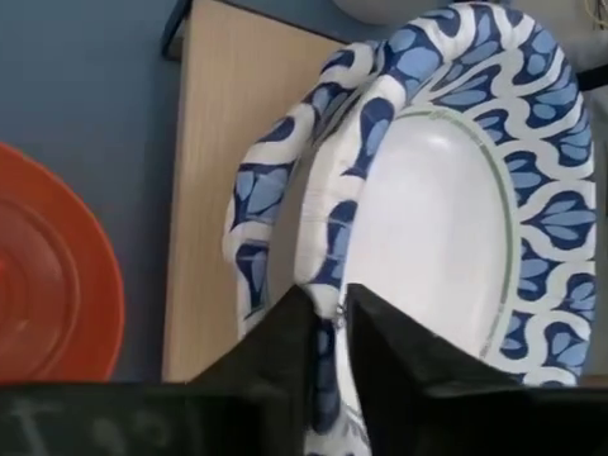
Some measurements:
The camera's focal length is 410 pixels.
> how much behind point x=383, y=370 is point x=569, y=136
Use mm. Tell me briefly.
108mm behind.
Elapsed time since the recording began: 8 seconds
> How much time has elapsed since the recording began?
The elapsed time is 8 seconds.
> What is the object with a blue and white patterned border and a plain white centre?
It is a decorated dish.
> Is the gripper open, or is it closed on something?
The gripper appears to be closed on the rim of an object.
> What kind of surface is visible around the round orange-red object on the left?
A dark blue surface
> is point x=423, y=309 closer than 90mm to the camera
no
> How far is the spot at x=213, y=151 from where the picture was taken? Use mm. Tell me briefly.
About 166mm from the camera.
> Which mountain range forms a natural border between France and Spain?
The Pyrenees
